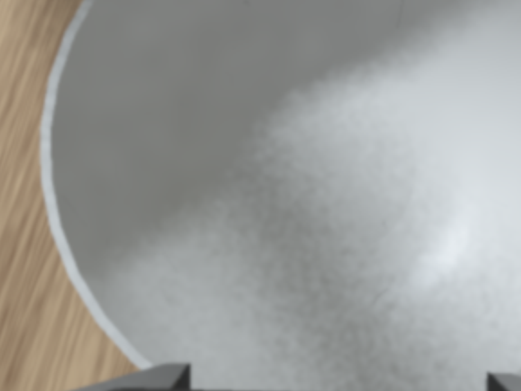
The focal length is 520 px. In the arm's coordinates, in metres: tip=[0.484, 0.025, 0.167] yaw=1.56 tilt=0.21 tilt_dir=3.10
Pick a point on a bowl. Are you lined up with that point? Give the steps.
Bowl: at (338, 139)
Spot straight below the gripper: (323, 338)
Gap right in the image ~ 0.005 m
Gap up in the image ~ 0.076 m
Image right, in the arm's axes = (cos(yaw), sin(yaw)) = (cos(1.56), sin(1.56)) = (0.011, 1.000)
Image up, in the arm's axes = (-sin(yaw), cos(yaw)) = (-1.000, 0.011)
Move = gap right * image right + gap up * image up = 0.005 * (0.011, 1.000) + 0.076 * (-1.000, 0.011) = (-0.076, 0.006) m
Target = tip + move = (0.484, 0.025) + (-0.076, 0.006) = (0.408, 0.031) m
Distance to move = sqrt((-0.076)**2 + 0.006**2) = 0.076 m
Lined up (within 0.02 m)? 0.076 >= 0.02, so no
